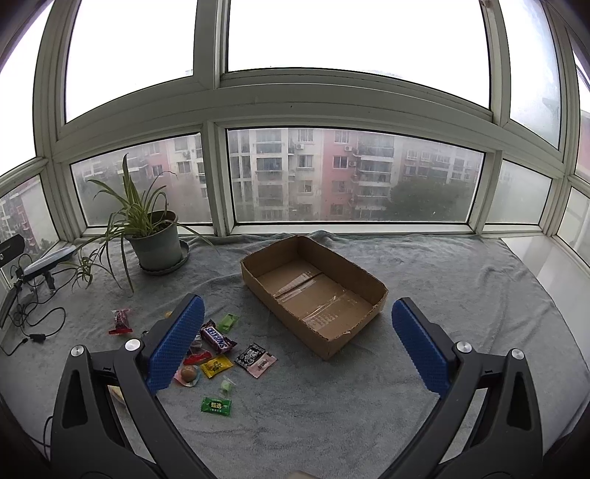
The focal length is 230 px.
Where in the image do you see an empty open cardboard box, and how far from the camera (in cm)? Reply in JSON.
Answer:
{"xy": [313, 295], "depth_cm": 44.3}

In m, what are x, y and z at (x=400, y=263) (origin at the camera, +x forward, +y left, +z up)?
(0.535, -0.265, -0.077)

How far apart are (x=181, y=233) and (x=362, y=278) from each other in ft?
1.736

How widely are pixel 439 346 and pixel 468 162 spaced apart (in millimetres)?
766

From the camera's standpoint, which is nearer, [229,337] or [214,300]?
[229,337]

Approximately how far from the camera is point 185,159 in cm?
55.6

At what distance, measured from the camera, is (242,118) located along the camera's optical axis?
46.5cm

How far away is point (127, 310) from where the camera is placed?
0.371 metres

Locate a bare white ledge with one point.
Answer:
[546,265]

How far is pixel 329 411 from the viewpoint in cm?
24.2

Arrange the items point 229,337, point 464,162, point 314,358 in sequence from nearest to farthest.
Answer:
point 314,358 → point 229,337 → point 464,162

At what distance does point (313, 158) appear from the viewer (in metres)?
0.578

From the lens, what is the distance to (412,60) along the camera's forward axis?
0.430 metres

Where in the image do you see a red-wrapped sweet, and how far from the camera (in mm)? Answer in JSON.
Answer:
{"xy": [121, 321], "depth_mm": 316}

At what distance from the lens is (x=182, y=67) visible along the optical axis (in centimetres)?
40.3

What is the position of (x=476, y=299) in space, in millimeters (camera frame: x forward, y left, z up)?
(395, -427, -158)

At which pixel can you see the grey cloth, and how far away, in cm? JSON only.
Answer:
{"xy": [443, 276], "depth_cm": 47.6}

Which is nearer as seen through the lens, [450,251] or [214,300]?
[214,300]

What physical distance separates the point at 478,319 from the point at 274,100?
655mm

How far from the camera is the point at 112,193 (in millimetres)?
385

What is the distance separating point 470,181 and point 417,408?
28.06 inches

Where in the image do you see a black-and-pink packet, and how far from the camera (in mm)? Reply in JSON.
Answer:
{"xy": [255, 359], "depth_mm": 315}

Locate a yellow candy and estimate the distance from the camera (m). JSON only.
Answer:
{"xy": [217, 366], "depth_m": 0.295}
